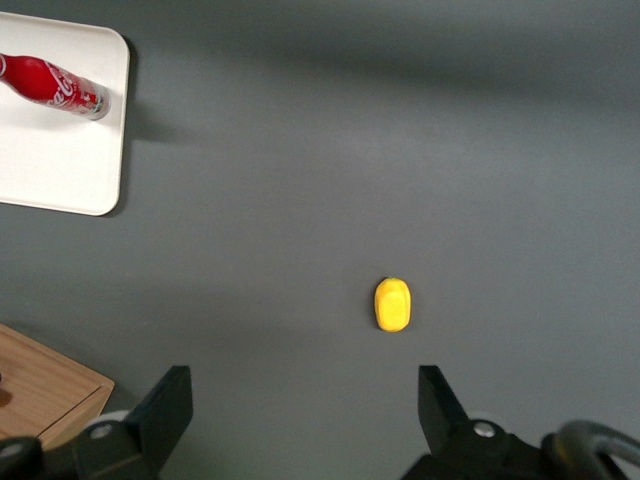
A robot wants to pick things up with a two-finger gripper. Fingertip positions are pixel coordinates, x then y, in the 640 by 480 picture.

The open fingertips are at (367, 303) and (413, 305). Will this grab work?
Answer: Yes

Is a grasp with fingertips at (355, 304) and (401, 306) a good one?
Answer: No

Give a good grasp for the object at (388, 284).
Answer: [[367, 302], [413, 302]]

